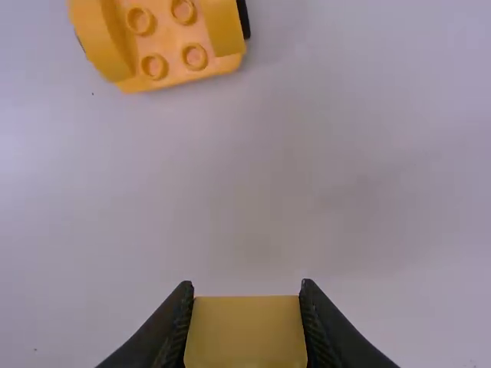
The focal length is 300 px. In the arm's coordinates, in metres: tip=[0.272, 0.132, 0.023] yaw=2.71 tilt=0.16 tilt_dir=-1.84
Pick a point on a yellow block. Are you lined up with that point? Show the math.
Yellow block: at (245, 331)
Spot straight below the gripper: (248, 297)
Offset right in the image ≈ 0.000 m
Offset up in the image ≈ -0.001 m
Image right, in the arm's axes = (cos(yaw), sin(yaw)) = (cos(2.71), sin(2.71)) = (-0.908, 0.418)
Image up, in the arm's axes = (-sin(yaw), cos(yaw)) = (-0.418, -0.908)
Move = offset right × image right + offset up × image up = 0.000 × (-0.908, 0.418) + (-0.001) × (-0.418, -0.908) = (0.000, 0.001) m
Goal = tip + move = (0.272, 0.132) + (0.000, 0.001) = (0.272, 0.133) m
Distance to move = √(0.000² + 0.001²) = 0.001 m
Lined up (within 0.02 m)? 0.001 < 0.02, so yes
